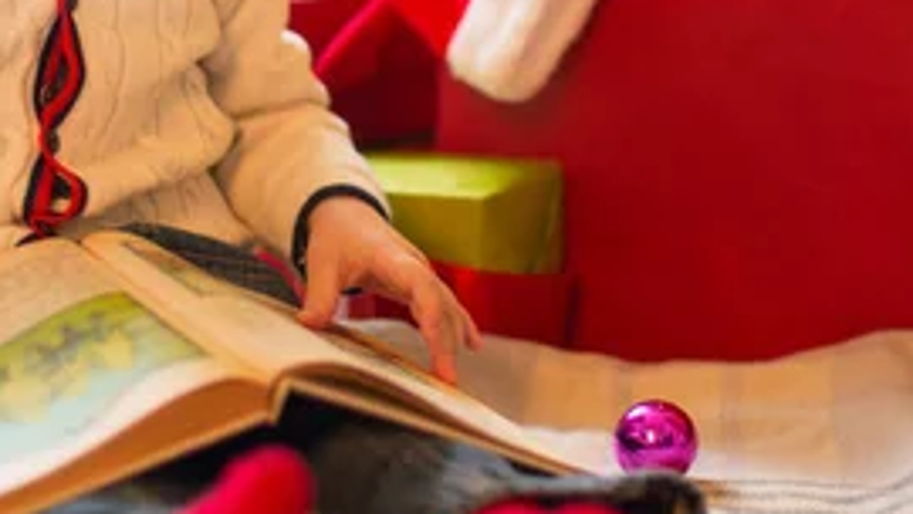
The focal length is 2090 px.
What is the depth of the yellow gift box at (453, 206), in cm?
136.9
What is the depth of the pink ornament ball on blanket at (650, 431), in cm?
112.8
